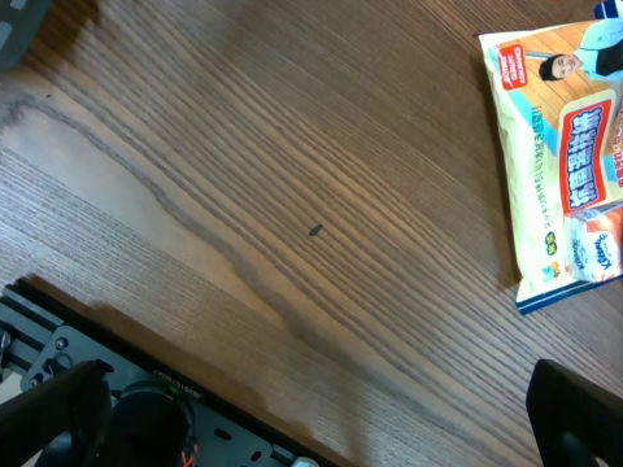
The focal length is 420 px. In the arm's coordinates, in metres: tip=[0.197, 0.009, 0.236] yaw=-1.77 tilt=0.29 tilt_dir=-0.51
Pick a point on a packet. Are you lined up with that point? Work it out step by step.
Packet: pixel (561, 69)
Spot straight below the gripper: (290, 219)
Error right in the image: about 0.186 m
Error up in the image: about 0.111 m
Image right, in the arm's axes = (cos(yaw), sin(yaw)) = (cos(-1.77), sin(-1.77)) = (-0.198, -0.980)
Image up, in the arm's axes = (-sin(yaw), cos(yaw)) = (0.980, -0.198)
Move = error right * image right + error up * image up = 0.186 * (-0.198, -0.980) + 0.111 * (0.980, -0.198) = (0.072, -0.204) m
New position = tip + move = (0.197, 0.009) + (0.072, -0.204) = (0.269, -0.195) m
Distance to move = sqrt(0.072^2 + (-0.204)^2) = 0.216 m
Lined up (within 0.02 m)? 0.216 >= 0.02, so no
